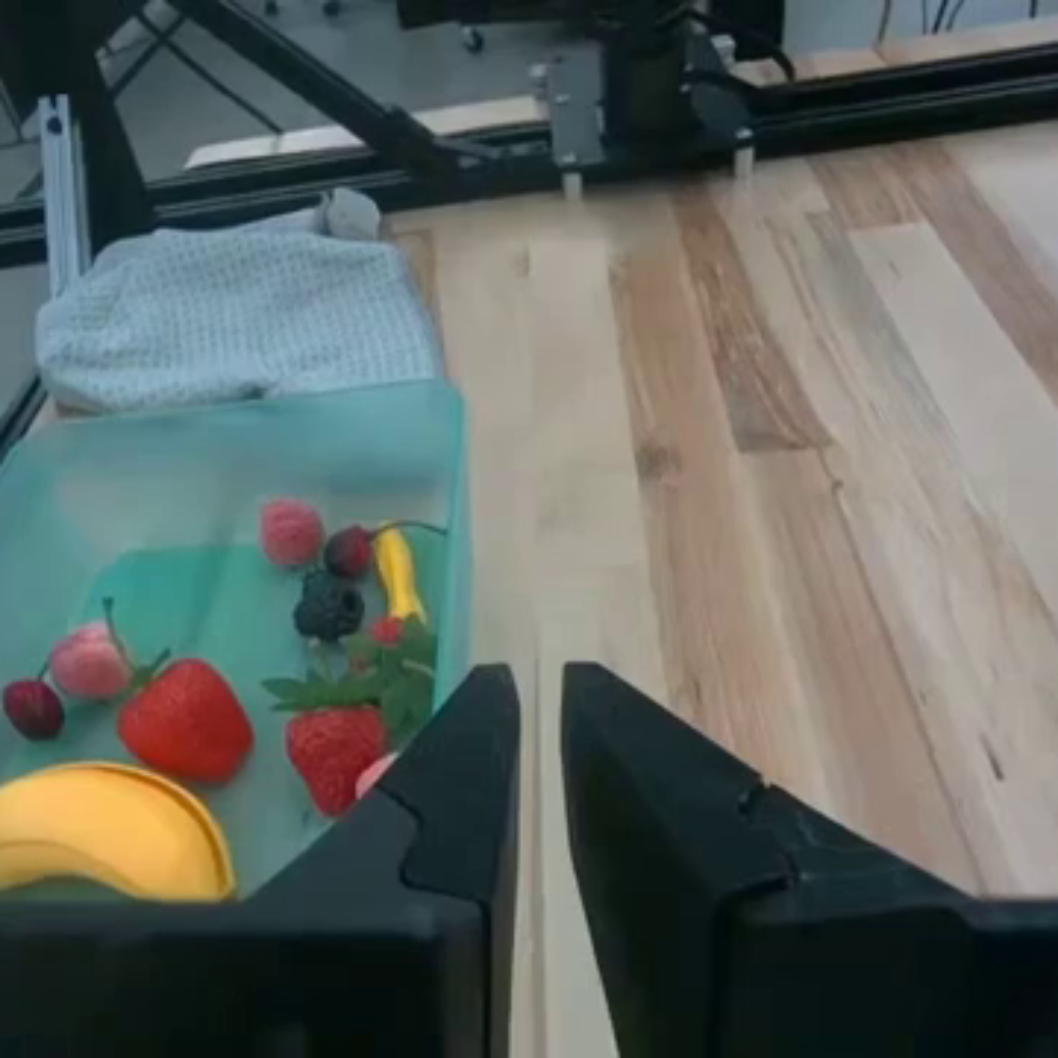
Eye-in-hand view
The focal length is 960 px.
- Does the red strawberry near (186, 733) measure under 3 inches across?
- yes
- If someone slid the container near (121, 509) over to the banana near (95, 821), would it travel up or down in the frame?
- down
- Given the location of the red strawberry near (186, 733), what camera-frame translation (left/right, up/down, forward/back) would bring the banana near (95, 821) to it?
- 0.8 inches right, then 0.9 inches up, then 1.0 inches forward
